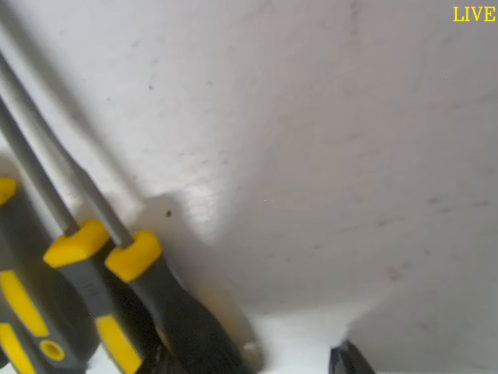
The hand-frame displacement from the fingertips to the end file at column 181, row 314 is 1.9 cm left, 1.3 cm up and 0.4 cm forward.
